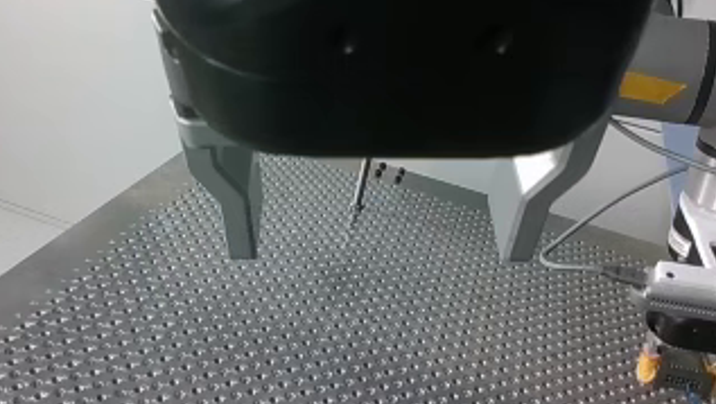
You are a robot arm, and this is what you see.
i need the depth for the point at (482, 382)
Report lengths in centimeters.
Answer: ~63.4 centimeters
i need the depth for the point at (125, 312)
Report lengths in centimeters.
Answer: ~61.1 centimeters
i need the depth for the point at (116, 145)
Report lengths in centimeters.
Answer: ~171.9 centimeters
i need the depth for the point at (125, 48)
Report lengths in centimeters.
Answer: ~158.9 centimeters
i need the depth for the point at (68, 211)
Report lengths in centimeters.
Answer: ~185.6 centimeters
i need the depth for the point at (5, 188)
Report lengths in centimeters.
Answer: ~188.3 centimeters
